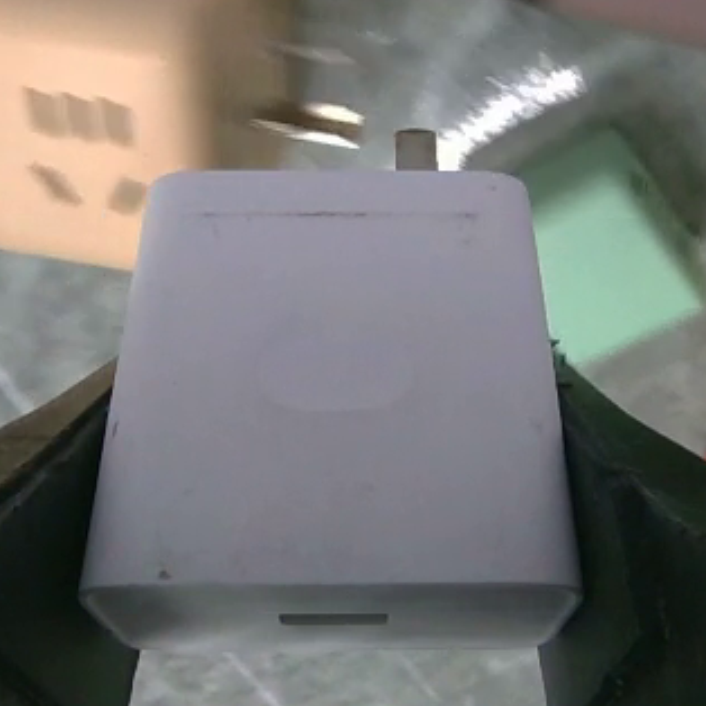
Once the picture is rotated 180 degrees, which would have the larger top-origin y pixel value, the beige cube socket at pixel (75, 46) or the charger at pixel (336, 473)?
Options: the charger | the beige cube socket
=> the beige cube socket
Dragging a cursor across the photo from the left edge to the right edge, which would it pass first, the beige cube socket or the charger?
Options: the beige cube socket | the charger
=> the beige cube socket
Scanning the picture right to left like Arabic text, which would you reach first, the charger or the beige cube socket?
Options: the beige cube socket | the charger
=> the charger
